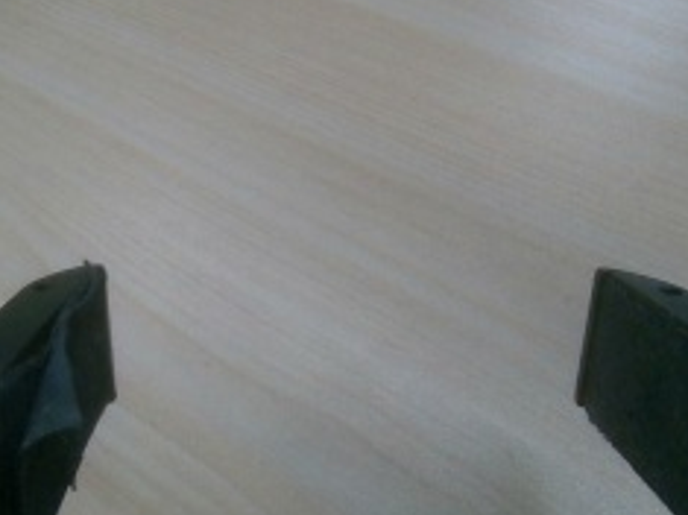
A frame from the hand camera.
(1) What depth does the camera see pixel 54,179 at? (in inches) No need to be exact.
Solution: About 7 inches from the camera.
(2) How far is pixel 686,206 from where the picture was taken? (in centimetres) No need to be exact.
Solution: Depth: 16 centimetres.
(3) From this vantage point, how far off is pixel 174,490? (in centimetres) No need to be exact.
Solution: It's roughly 13 centimetres from the lens.
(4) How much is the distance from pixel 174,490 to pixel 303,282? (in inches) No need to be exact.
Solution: Around 2 inches.
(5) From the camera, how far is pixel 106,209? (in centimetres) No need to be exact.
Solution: About 16 centimetres from the camera.
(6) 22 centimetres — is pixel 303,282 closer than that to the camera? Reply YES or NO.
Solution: YES
